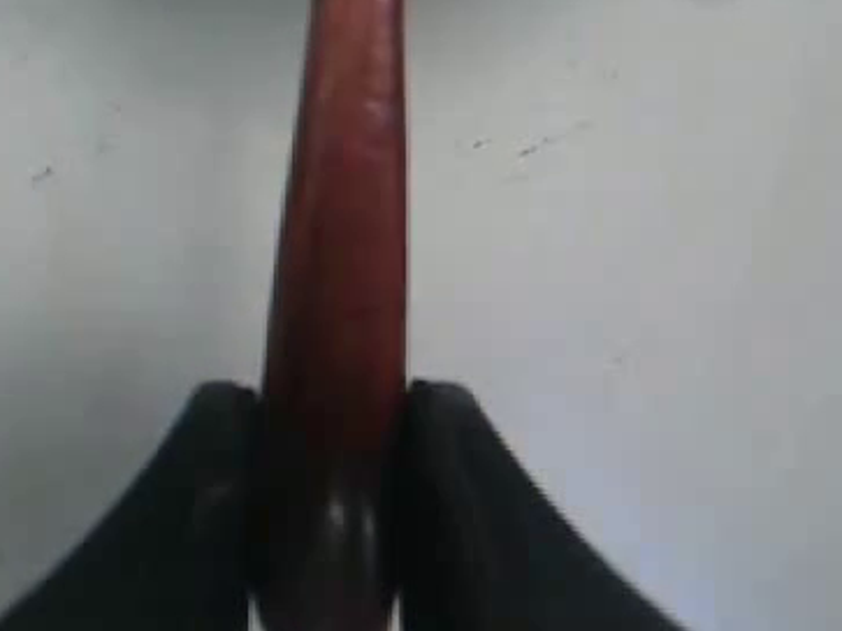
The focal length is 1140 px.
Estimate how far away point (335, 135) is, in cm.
10.4
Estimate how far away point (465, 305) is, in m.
0.269
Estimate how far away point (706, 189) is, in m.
0.283
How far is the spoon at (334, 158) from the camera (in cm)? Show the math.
Actual size ≈ 1.1 cm
Edge pixels: (291, 156), (406, 163)
Size in pixels = √((406 - 291)² + (163 - 156)²) = 115 px
Depth = focal length × actual size / size in pixels = 1140 × 1.1 / 115 = 10.9 cm
